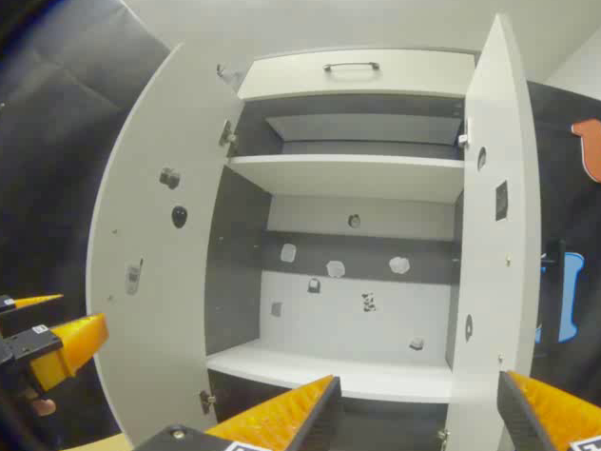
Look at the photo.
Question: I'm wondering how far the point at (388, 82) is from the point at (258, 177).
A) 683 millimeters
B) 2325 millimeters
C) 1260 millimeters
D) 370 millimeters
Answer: D

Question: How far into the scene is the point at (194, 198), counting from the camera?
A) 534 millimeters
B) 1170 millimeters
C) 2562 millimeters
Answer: A

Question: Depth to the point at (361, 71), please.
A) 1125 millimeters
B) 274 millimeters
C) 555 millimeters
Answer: C

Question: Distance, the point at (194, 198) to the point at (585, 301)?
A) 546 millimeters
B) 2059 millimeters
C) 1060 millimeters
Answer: C

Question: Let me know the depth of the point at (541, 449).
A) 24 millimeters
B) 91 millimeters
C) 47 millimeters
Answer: C

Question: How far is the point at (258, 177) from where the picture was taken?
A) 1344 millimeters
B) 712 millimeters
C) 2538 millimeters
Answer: B

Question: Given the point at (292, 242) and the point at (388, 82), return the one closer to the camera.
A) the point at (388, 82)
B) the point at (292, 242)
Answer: A

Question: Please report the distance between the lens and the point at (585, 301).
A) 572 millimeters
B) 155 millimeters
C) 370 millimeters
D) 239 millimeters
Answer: A

